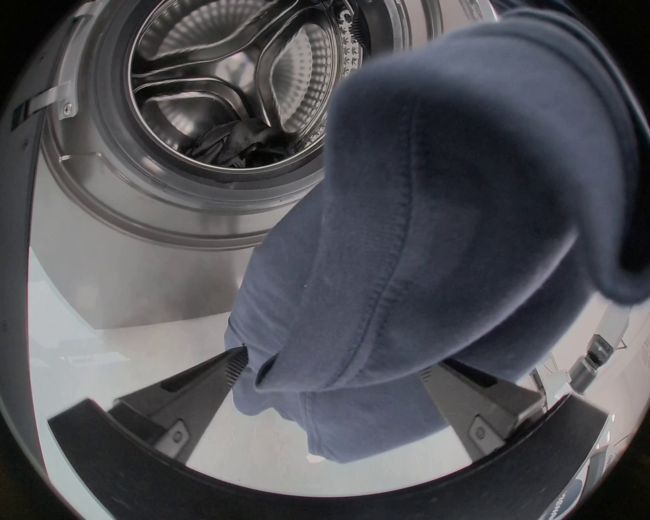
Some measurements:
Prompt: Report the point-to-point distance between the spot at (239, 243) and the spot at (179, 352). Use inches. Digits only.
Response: 10.9

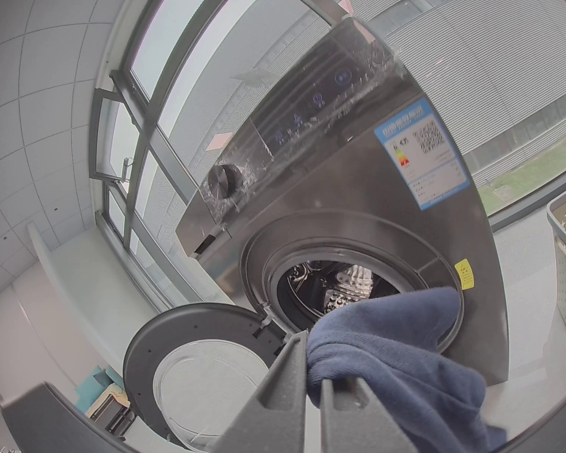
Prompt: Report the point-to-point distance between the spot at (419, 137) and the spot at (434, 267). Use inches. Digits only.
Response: 6.9

